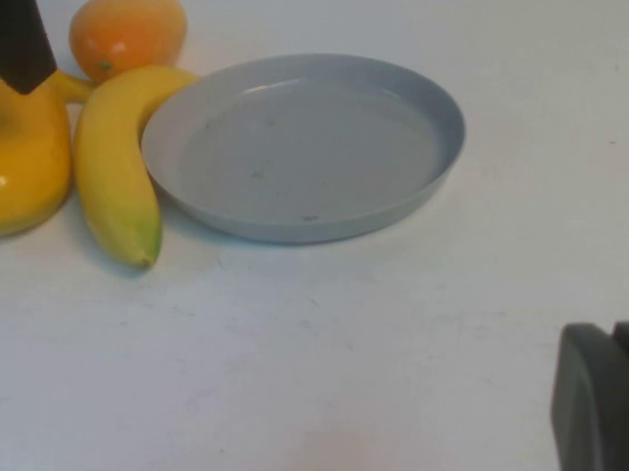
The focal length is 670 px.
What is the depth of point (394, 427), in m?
0.245
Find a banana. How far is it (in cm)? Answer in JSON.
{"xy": [119, 203], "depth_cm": 30.3}
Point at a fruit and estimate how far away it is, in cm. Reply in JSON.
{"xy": [131, 27], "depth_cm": 40.5}
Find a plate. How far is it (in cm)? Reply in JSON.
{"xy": [303, 147], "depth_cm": 37.3}
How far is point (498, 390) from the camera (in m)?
0.257
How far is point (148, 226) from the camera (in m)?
0.301
